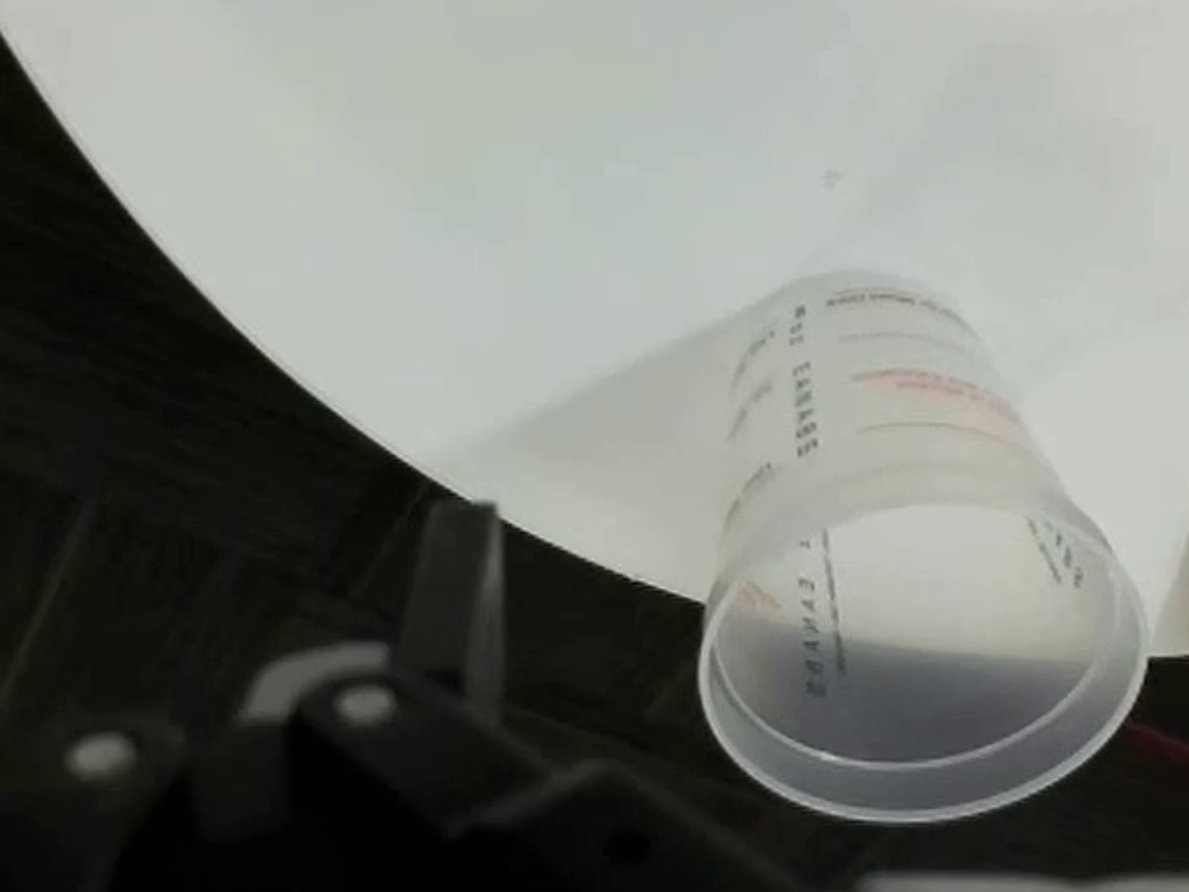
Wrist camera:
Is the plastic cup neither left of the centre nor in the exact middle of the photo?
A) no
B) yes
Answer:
B
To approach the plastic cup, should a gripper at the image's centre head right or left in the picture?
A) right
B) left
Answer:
A
